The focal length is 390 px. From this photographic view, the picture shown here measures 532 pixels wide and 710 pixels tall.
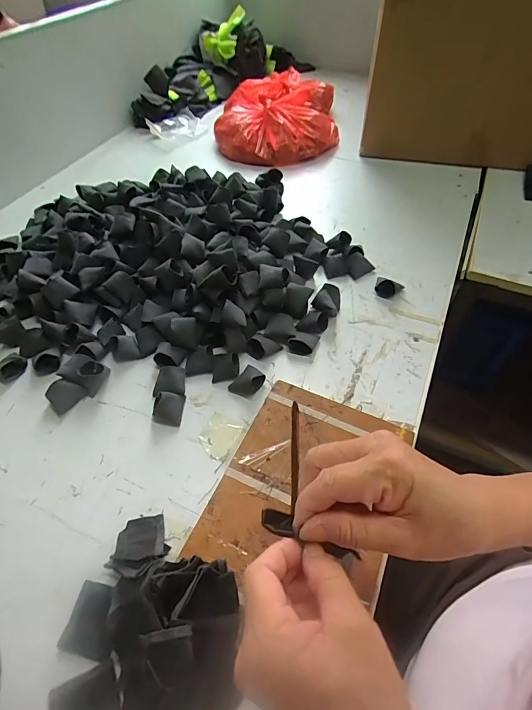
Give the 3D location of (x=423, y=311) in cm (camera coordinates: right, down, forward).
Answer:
(24.2, -6.7, 59.4)

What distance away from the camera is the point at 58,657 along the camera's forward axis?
0.336 metres

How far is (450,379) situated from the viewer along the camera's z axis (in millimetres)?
1004

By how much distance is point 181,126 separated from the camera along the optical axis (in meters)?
0.973

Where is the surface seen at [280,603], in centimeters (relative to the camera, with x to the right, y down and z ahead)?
(0.7, 12.1, 18.9)

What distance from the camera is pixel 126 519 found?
1.338ft

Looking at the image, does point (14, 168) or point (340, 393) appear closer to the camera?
point (340, 393)

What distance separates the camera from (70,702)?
318 mm

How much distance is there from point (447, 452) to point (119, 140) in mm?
1197

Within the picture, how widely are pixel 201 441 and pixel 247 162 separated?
2.237 ft

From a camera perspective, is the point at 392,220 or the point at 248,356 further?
the point at 392,220

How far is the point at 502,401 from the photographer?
973mm

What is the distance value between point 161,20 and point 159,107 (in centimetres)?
22.7

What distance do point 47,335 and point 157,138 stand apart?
65.5 cm

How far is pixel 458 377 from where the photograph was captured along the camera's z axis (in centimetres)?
99.3

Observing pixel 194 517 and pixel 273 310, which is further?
pixel 273 310

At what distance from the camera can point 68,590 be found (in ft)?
1.207

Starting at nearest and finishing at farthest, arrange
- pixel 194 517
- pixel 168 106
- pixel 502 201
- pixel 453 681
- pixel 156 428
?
pixel 453 681 → pixel 194 517 → pixel 156 428 → pixel 502 201 → pixel 168 106

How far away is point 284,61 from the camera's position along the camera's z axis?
1.227 metres

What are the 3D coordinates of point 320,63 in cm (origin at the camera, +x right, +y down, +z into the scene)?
(16.3, -87.5, 115.7)

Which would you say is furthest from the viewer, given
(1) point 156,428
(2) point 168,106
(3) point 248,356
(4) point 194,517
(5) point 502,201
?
(2) point 168,106

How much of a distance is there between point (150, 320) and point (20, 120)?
855 millimetres

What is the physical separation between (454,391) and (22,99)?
133.1cm
